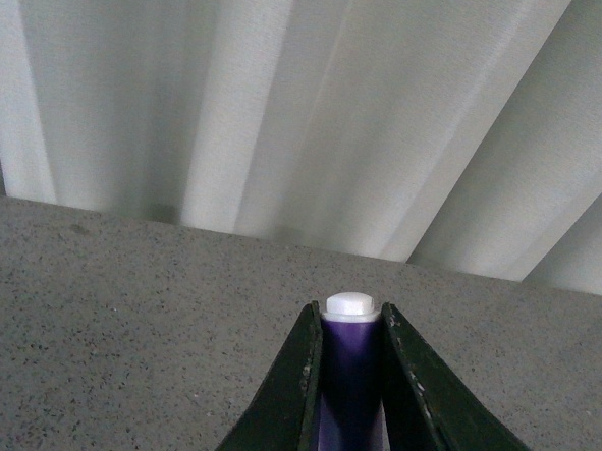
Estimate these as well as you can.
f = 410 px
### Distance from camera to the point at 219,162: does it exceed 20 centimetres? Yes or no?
Yes

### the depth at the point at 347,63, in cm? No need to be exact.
I'd estimate 33 centimetres.

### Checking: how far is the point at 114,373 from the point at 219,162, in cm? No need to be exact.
They're about 17 centimetres apart.

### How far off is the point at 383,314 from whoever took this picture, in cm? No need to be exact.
Its depth is about 9 centimetres.

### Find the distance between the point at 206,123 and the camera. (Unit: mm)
That's 325 millimetres.

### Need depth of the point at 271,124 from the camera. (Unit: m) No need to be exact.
Roughly 0.32 metres.

